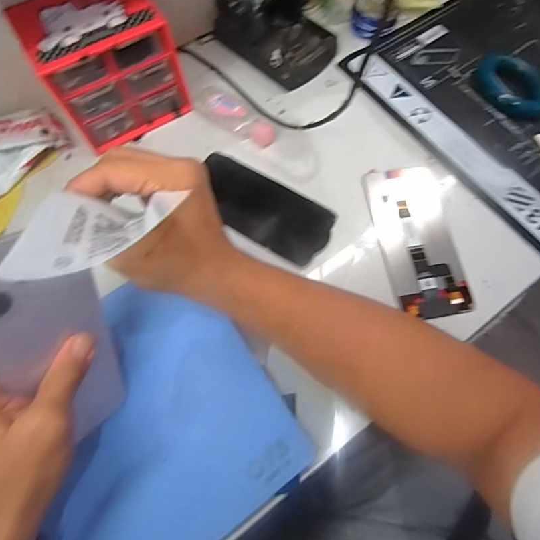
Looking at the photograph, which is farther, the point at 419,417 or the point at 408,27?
the point at 408,27

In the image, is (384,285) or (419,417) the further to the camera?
(384,285)

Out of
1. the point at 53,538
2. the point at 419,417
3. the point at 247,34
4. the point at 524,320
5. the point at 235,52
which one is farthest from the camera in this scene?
the point at 524,320

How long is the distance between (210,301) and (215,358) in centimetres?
11.0

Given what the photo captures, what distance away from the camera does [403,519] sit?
0.457 metres

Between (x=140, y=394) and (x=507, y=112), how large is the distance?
0.488 metres

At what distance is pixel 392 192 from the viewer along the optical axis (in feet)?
1.325

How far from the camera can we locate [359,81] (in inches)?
17.90

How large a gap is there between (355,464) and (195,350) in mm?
274

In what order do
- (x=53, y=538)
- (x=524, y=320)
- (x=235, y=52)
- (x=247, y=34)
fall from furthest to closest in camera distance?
(x=524, y=320)
(x=235, y=52)
(x=247, y=34)
(x=53, y=538)

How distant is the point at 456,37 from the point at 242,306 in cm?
46.6

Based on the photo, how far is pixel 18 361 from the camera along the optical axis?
10.48 inches

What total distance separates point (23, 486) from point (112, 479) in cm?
9.4

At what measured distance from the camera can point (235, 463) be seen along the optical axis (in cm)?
33.4

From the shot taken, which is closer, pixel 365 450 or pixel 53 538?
pixel 53 538

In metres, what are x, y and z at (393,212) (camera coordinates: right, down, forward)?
(0.129, -0.062, 0.395)

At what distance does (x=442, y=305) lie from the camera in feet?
1.196

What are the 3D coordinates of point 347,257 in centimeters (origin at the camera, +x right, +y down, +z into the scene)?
(7.8, -1.4, 38.5)

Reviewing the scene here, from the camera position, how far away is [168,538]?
0.321 meters

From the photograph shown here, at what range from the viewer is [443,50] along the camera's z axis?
1.526 feet

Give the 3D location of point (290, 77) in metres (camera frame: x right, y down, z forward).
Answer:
(0.026, -0.236, 0.453)

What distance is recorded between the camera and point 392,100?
0.441 meters

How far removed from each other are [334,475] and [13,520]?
13.87 inches
